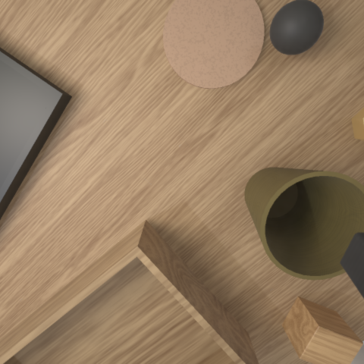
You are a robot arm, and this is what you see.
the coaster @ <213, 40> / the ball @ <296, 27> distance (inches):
3
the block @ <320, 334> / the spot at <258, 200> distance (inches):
6
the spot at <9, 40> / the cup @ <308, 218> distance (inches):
12
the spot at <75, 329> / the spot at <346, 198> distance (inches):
12
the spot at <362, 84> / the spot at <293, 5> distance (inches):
4
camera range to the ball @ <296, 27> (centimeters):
22
